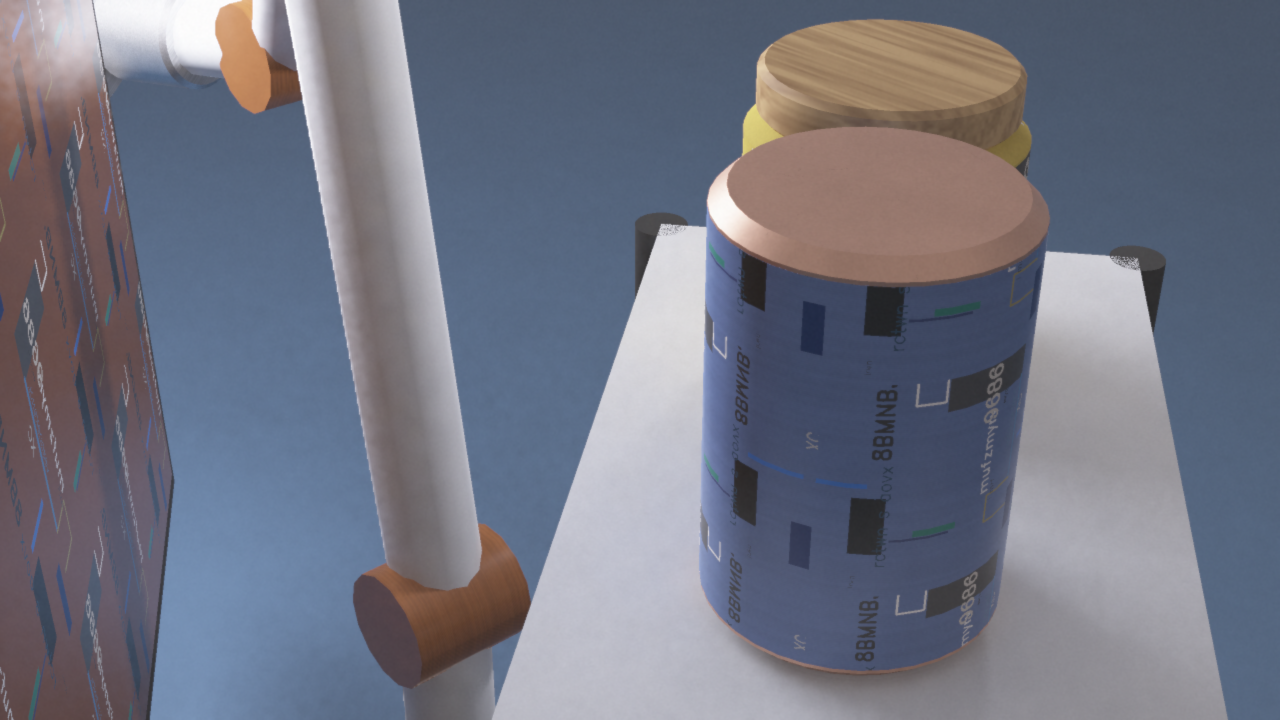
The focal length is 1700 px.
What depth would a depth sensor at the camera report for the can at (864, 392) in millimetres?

~354 mm

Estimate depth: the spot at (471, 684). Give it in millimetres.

~859 mm

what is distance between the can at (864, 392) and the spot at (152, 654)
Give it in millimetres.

~592 mm

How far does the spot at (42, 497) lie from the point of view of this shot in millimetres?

~619 mm

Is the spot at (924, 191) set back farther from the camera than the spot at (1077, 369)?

Nope

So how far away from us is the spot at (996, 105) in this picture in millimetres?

~454 mm

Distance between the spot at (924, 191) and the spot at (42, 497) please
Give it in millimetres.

~385 mm

